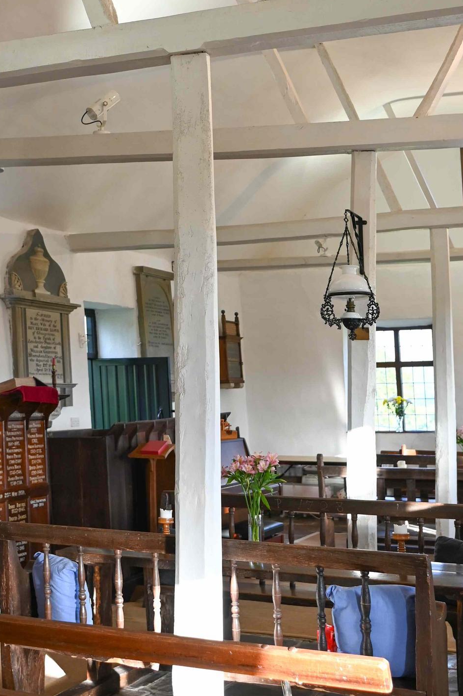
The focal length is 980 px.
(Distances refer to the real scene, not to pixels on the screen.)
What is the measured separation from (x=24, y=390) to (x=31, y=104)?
7.59 ft

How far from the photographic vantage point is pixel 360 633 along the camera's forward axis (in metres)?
3.97

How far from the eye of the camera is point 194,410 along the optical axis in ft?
12.4

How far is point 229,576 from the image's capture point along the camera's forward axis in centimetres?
605

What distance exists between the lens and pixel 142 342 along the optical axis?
11299 millimetres

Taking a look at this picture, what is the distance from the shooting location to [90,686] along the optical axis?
470cm

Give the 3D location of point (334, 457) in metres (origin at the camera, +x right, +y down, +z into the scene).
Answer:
(1.40, 1.48, 13.57)

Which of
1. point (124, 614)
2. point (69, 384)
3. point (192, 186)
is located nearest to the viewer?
point (192, 186)

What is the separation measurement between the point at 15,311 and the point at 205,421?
218 inches

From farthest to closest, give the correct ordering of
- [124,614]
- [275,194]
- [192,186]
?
[275,194] > [124,614] > [192,186]

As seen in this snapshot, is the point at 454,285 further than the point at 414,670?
Yes

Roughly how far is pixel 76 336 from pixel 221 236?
1823 millimetres

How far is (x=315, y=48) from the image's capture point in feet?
27.4

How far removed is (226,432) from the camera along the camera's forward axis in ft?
38.7

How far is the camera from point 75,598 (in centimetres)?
458

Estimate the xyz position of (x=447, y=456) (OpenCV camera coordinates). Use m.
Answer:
(1.84, 0.92, 8.60)

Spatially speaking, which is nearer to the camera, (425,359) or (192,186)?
(192,186)

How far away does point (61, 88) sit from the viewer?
7.78 meters

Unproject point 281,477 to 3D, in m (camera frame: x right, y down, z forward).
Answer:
(0.47, 1.21, 9.33)

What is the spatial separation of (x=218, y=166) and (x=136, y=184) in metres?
0.90

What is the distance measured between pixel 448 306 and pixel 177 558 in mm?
5953

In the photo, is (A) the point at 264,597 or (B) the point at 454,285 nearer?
(A) the point at 264,597

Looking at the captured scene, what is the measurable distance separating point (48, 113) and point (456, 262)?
6.66 meters
